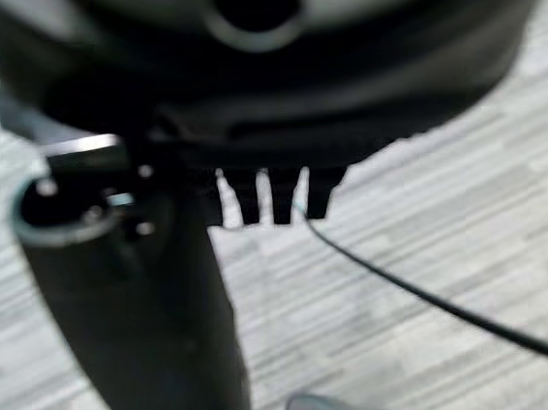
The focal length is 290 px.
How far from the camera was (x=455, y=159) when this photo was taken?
73.1 centimetres

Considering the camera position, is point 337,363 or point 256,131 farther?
point 337,363

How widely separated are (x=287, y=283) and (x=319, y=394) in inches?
9.09

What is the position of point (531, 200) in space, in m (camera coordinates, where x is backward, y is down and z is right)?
(-0.665, -0.010, 0.588)

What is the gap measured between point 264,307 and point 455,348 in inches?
15.67

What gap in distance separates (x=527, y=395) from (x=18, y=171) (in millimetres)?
1336

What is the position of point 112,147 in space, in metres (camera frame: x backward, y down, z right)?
(-0.058, -0.011, -0.031)

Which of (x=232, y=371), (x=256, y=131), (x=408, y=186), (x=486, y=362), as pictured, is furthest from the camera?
(x=408, y=186)

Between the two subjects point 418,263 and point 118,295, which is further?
point 418,263

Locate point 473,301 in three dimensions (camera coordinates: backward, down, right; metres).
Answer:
(-0.602, 0.203, 0.421)

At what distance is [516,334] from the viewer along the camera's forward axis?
107 millimetres

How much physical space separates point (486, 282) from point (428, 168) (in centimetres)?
29.1

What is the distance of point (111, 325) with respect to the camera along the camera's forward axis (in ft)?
0.214

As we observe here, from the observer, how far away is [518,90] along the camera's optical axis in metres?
0.780

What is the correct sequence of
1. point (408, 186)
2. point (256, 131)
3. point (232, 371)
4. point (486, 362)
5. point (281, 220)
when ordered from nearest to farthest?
1. point (256, 131)
2. point (232, 371)
3. point (281, 220)
4. point (486, 362)
5. point (408, 186)

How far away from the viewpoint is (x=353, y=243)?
0.689 m

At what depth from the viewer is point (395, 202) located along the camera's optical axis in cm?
71.1

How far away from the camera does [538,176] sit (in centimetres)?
68.4

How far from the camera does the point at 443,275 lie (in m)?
0.630

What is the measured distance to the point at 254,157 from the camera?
0.221 feet

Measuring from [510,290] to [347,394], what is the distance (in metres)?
0.404

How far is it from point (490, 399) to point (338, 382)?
28.4 cm
